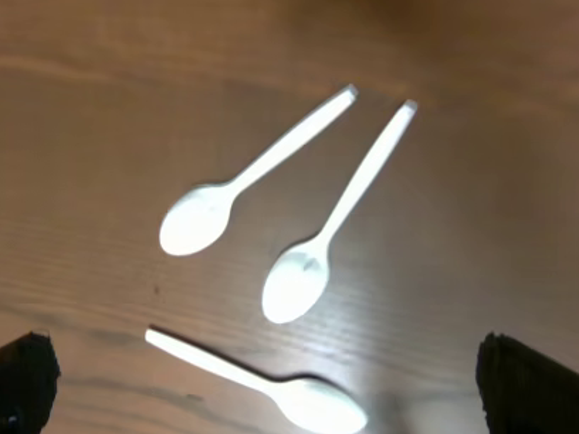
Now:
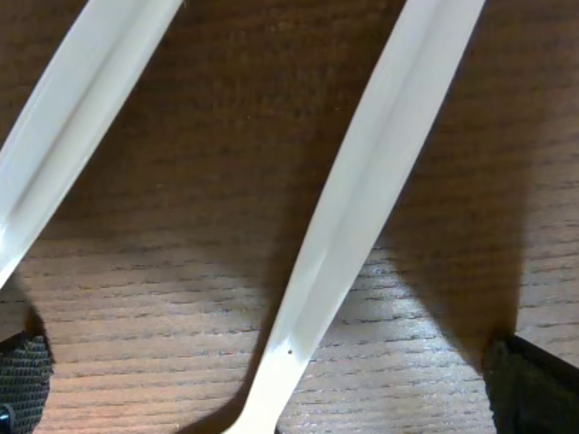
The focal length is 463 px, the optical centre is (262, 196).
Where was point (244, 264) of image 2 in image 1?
[332, 183]
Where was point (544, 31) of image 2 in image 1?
[419, 138]
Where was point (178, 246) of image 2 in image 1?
[316, 173]
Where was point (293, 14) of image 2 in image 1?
[361, 121]
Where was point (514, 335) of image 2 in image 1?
on the gripper
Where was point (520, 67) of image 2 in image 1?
[413, 145]
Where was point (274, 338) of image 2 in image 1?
[334, 211]
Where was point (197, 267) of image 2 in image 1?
[319, 181]
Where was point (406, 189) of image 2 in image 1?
[381, 171]
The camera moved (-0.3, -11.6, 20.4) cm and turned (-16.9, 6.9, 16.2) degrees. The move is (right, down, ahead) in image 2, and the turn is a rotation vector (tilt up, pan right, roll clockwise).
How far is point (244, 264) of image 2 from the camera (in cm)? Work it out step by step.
Same point in image 1: (332, 183)
Lens distortion: small
Without the rotation = (332, 183) rotated by (16.9, -6.9, -16.2) degrees = (252, 31)
Shift in y = 31 - 264 = -233 px
Pixels from centre = 31 - 196 = -165 px
Depth = (focal length * move down - pixels from centre * move ahead) / shift = (463 * (-11.6) - (-165) * 20.4) / (-233) = (-5370.8 - (-3366)) / (-233) = -2004.8 / (-233) = 8.6 cm
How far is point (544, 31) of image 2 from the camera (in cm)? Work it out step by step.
Same point in image 1: (419, 138)
Lens distortion: small
Without the rotation = (419, 138) rotated by (16.9, -6.9, -16.2) degrees = (328, -43)
Shift in x = 328 - 544 = -216 px
Pixels from centre = 328 - 262 = 66 px
Depth = (focal length * move right - pixels from centre * move ahead) / shift = (463 * (-0.3) - 66 * 20.4) / (-216) = (-138.9 - 1346.4) / (-216) = -1485.3 / (-216) = 6.9 cm
